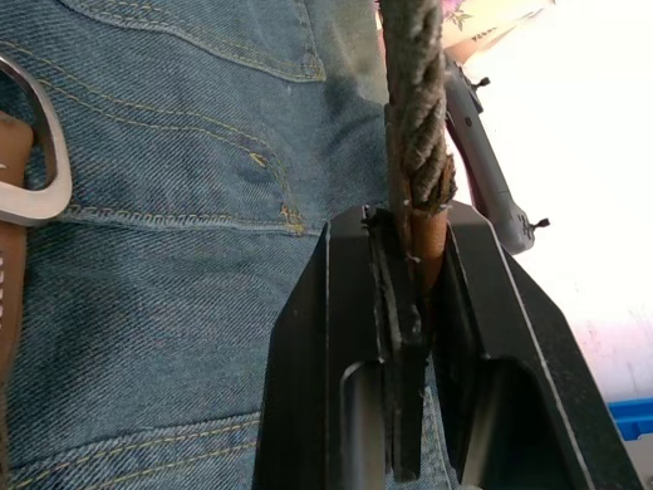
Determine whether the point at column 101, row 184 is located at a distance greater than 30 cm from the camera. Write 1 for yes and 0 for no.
0
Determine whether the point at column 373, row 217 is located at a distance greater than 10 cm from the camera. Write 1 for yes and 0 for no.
0
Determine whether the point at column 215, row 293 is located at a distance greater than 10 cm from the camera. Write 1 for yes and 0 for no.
1
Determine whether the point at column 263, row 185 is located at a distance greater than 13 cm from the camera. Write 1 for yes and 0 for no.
1
